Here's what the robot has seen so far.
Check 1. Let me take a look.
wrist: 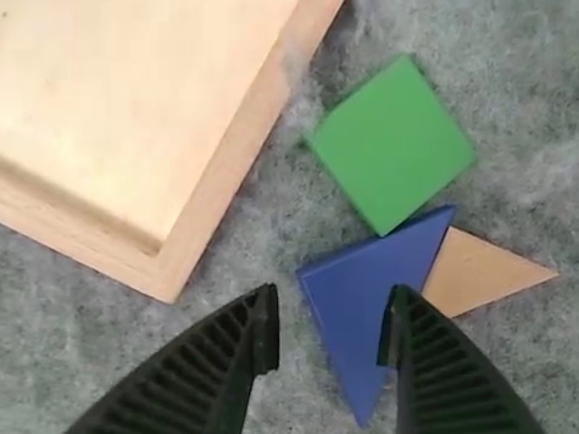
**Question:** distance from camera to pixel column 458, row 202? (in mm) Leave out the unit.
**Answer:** 158

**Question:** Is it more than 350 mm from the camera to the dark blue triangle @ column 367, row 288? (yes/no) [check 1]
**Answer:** No.

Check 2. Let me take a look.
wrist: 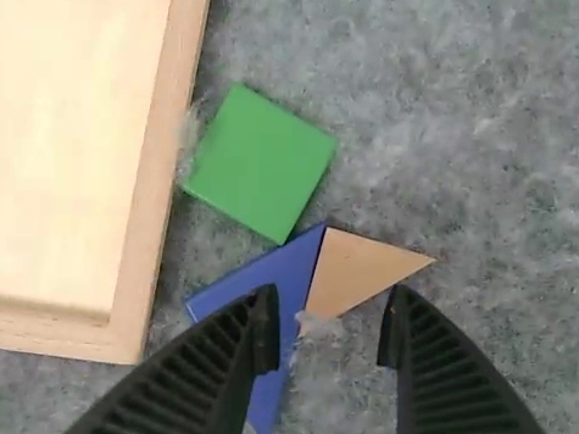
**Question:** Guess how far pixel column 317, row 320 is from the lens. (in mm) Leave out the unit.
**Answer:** 165

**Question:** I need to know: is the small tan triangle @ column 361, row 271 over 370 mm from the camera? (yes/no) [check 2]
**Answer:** No.

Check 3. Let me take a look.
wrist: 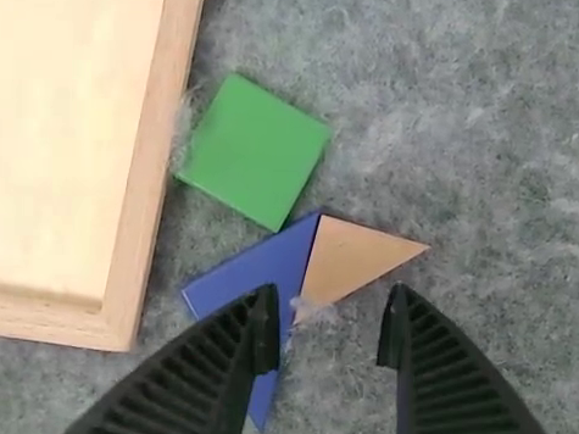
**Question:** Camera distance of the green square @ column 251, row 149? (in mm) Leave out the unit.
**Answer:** 163

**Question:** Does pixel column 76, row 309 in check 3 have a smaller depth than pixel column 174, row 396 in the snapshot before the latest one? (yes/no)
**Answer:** No.

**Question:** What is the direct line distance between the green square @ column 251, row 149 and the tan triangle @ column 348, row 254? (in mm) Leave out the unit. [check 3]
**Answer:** 43

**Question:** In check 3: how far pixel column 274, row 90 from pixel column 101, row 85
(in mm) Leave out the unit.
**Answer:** 51

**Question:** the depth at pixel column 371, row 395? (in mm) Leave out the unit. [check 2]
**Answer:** 168

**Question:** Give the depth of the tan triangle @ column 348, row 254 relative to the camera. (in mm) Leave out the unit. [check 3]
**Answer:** 165

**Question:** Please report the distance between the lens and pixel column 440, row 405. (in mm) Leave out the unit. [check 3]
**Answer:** 92

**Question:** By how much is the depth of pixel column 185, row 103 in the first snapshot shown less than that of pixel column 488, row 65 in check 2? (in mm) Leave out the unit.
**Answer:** 24

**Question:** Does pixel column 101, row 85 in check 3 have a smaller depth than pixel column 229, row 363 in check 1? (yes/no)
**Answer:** No.

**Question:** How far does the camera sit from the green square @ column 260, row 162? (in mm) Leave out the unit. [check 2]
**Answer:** 164

